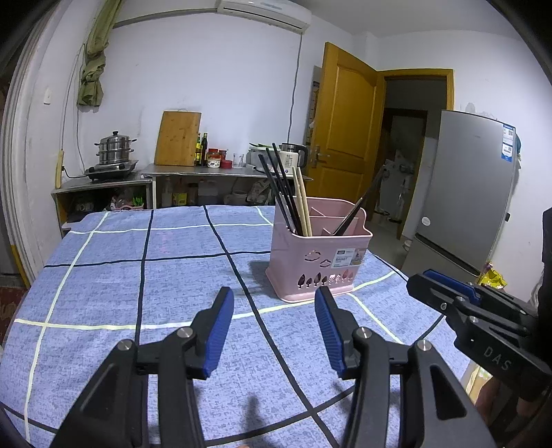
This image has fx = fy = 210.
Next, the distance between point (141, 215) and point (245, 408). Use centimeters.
54.8 cm
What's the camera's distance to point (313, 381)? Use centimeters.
18.7 cm
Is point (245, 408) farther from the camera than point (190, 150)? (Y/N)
N
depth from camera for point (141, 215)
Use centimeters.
51.5 cm
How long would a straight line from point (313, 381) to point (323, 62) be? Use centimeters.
193.0 cm
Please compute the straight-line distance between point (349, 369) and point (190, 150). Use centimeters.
166.4 cm
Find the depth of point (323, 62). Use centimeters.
125.4 cm
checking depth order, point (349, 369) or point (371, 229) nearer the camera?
point (349, 369)
